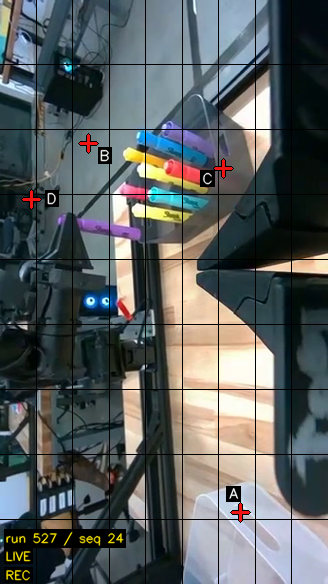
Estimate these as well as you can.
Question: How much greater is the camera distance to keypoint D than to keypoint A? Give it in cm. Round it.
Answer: Around 456 centimeters deeper.

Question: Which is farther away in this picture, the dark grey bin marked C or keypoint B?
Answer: Keypoint B is deeper.

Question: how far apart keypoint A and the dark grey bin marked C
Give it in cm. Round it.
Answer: Looks like 40 centimeters.

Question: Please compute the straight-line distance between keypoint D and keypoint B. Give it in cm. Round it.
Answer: It comes to 209 centimeters.

